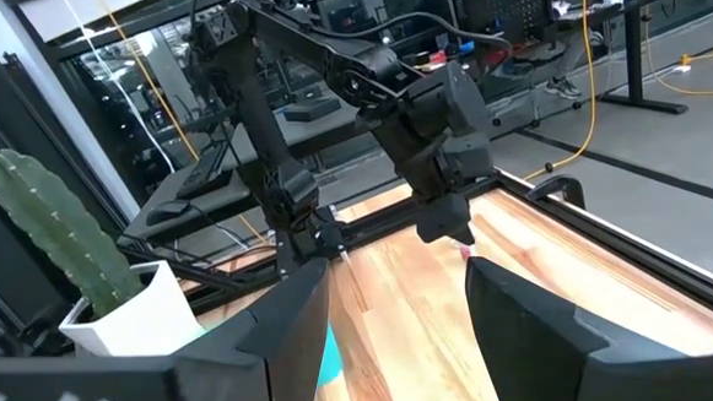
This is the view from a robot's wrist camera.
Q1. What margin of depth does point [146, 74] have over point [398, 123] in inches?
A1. About 111.5 inches

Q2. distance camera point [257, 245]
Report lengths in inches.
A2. About 33.0 inches

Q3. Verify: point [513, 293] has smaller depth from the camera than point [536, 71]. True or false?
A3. True

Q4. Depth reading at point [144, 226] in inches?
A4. About 39.9 inches

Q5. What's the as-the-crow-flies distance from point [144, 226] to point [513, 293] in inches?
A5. About 43.2 inches

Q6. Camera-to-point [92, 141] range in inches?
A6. About 123.1 inches

